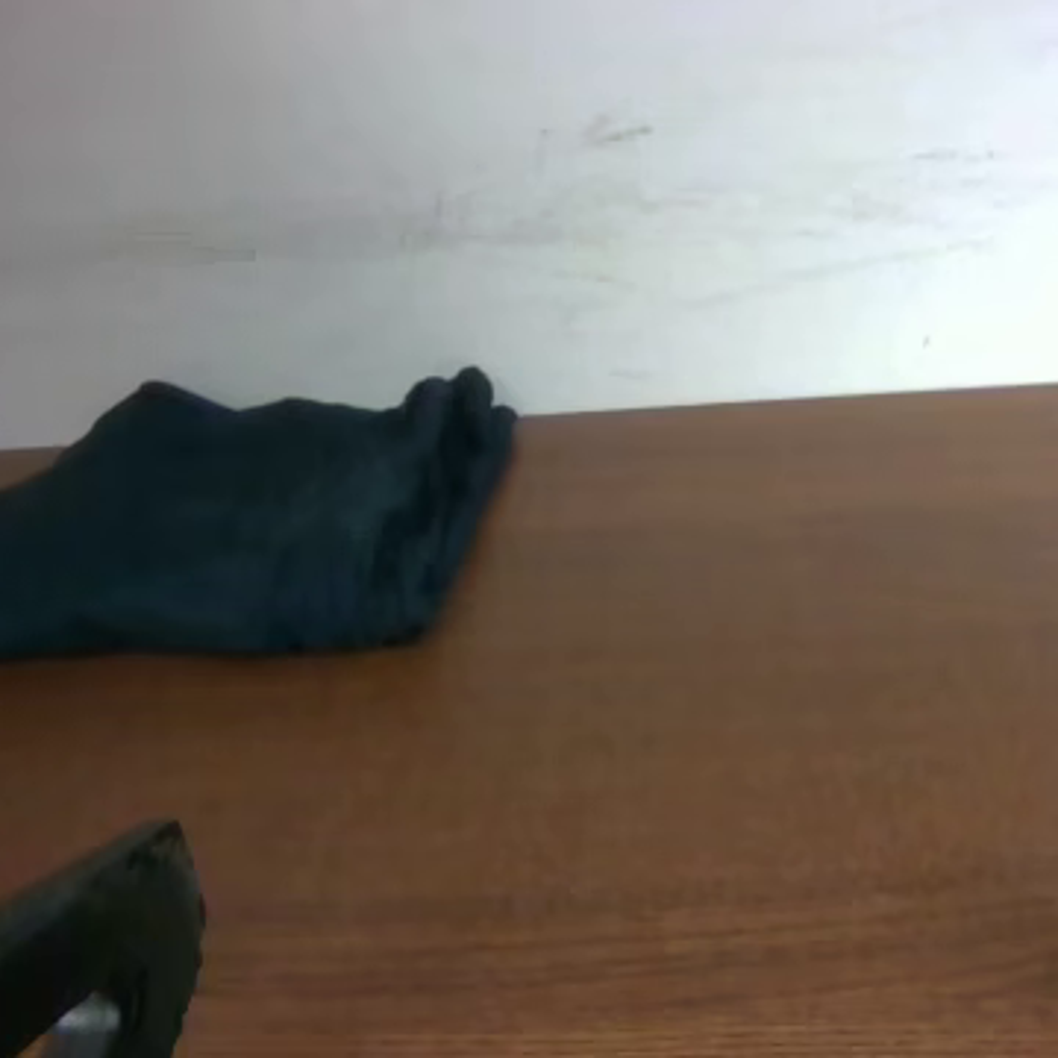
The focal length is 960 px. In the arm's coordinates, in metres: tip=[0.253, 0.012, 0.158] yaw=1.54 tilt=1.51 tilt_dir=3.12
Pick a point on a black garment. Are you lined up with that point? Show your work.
Black garment: at (257, 530)
Going straight down, the gripper lands: below the image
Error right in the image ≈ -0.216 m
Error up in the image ≈ 0.347 m
Image right, in the arm's axes = (cos(yaw), sin(yaw)) = (cos(1.54), sin(1.54)) = (0.031, 1.000)
Image up, in the arm's axes = (-sin(yaw), cos(yaw)) = (-1.000, 0.031)
Move = error right × image right + error up × image up = -0.216 × (0.031, 1.000) + 0.347 × (-1.000, 0.031) = (-0.354, -0.205) m
Target = tip + move = (0.253, 0.012) + (-0.354, -0.205) = (-0.101, -0.193) m
Distance to move = √((-0.354)² + (-0.205)²) = 0.409 m
Lined up (within 0.02 m)? 0.409 ≥ 0.02, so no
